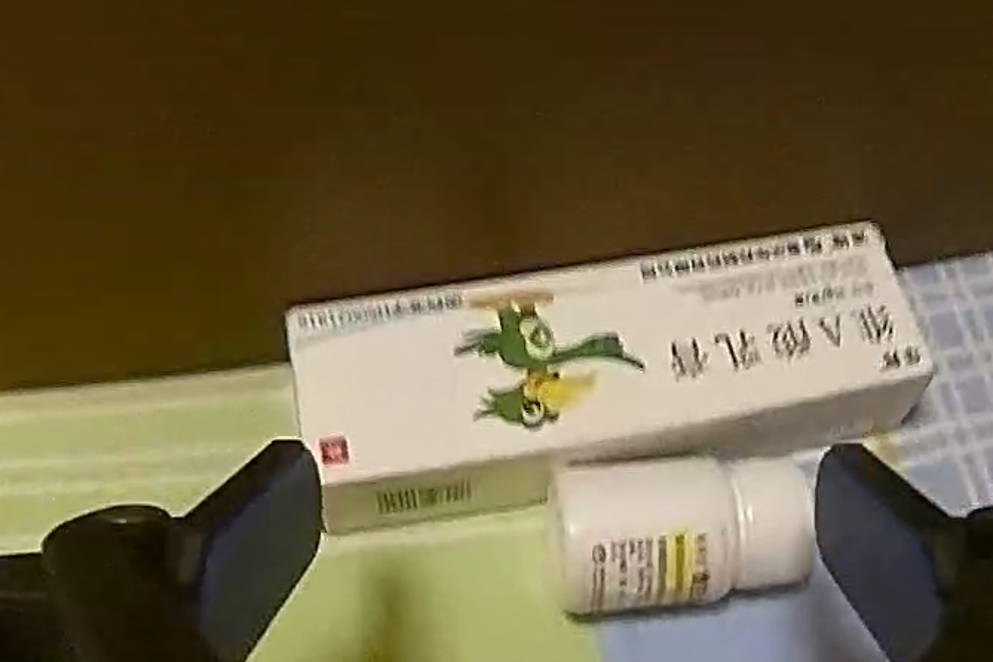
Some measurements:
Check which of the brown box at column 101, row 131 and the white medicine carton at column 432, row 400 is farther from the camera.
the white medicine carton
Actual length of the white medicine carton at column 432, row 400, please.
approx. 0.125 m
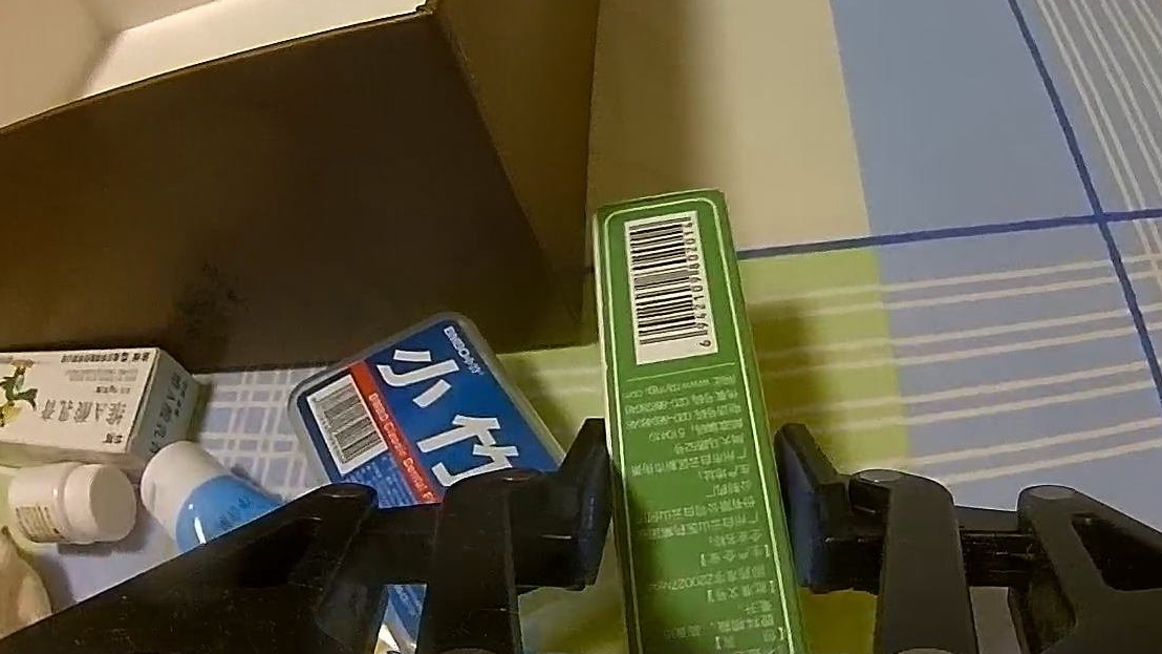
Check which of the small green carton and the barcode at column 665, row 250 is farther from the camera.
the barcode
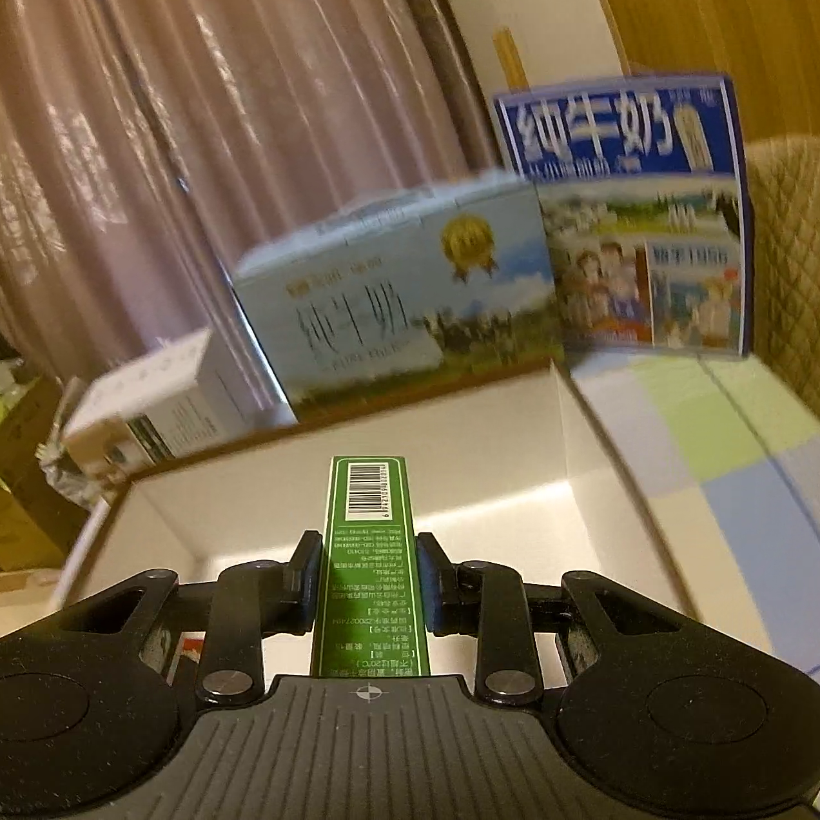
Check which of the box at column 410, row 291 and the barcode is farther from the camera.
the box
